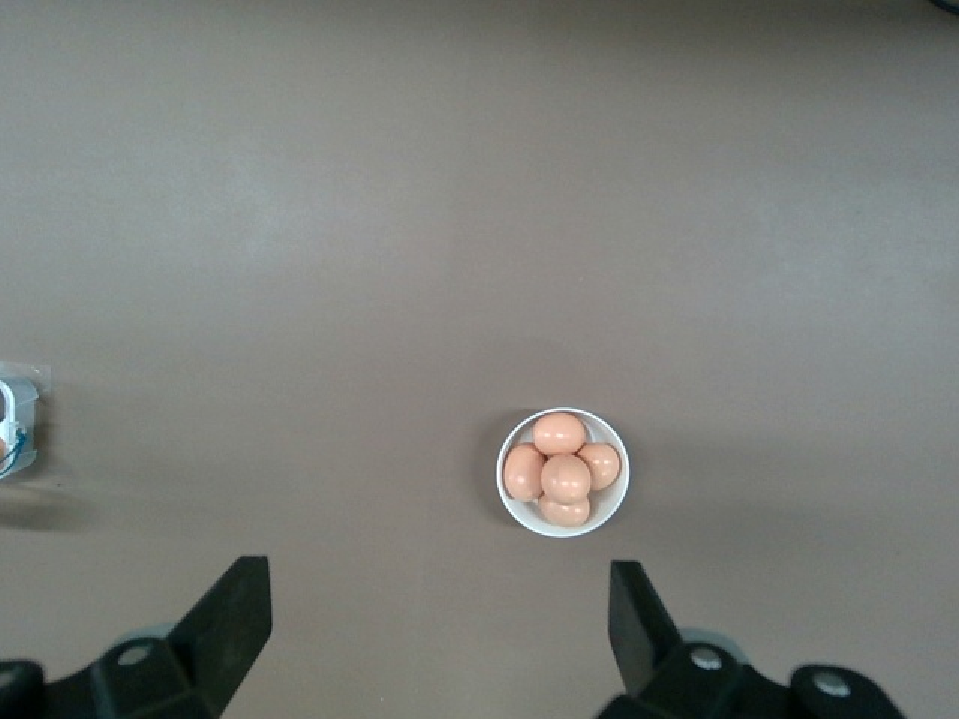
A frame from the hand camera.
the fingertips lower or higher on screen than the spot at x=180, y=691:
Higher.
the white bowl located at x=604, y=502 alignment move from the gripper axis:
12.5 centimetres right; 11.1 centimetres down.
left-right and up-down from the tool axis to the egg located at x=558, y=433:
8.0 centimetres right; 4.4 centimetres down.
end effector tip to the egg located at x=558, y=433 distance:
35.7 centimetres.
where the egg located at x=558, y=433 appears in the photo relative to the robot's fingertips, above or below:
Above.
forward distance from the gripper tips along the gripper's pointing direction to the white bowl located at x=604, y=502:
35.6 centimetres.
